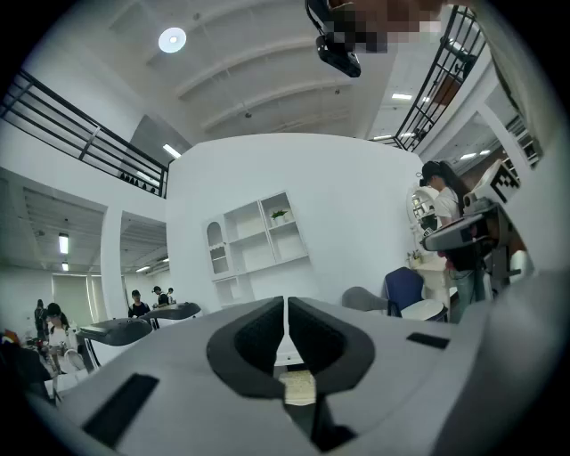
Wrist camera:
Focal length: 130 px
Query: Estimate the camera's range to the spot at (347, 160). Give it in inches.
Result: 56.4 inches
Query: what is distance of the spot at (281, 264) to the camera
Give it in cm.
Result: 138.6 centimeters
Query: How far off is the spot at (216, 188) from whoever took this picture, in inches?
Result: 68.6 inches
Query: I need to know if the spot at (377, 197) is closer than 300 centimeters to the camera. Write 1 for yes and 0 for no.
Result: 1
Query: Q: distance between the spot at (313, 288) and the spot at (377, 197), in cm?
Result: 120.6 centimeters
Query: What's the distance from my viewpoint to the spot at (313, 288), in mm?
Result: 1274 millimeters
